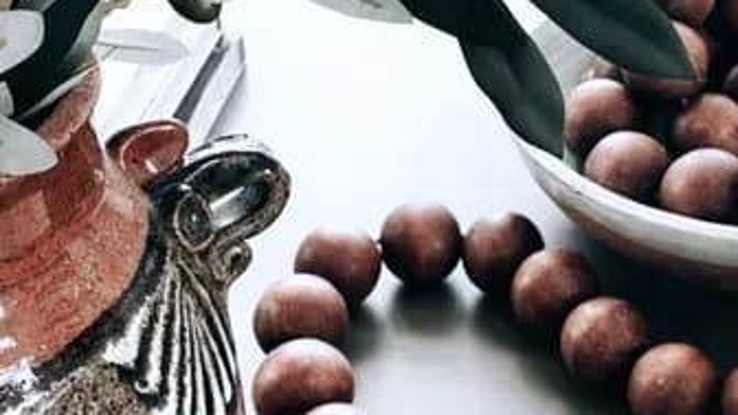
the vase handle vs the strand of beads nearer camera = The vase handle.
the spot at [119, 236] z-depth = 61cm.
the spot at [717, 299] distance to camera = 85cm.
